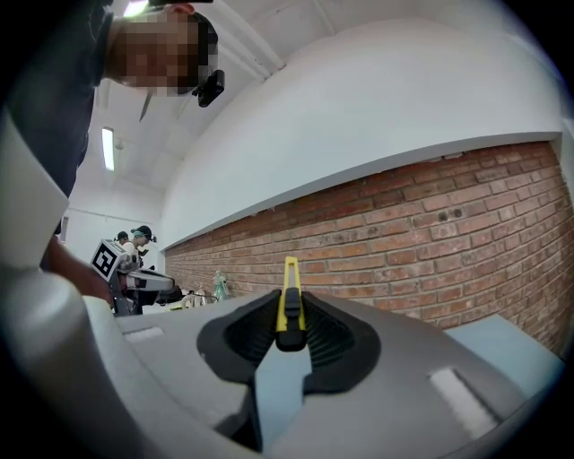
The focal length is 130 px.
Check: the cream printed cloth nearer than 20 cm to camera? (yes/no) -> The camera can't see the cream printed cloth from here.
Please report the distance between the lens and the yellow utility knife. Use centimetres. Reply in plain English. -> I'd say 9.7 cm.
